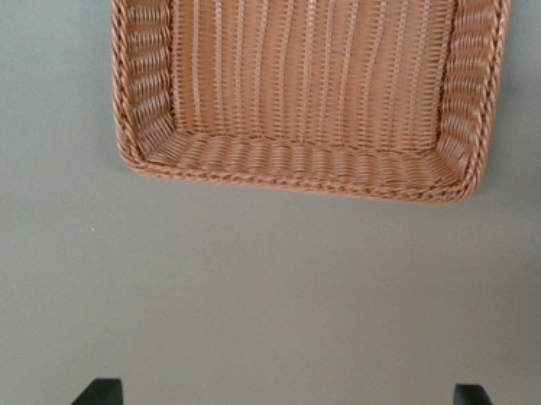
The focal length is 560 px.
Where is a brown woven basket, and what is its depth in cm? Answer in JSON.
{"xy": [308, 48], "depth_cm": 55.3}
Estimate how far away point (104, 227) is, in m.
0.613
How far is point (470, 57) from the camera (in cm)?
51.8
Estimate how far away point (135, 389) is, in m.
0.671
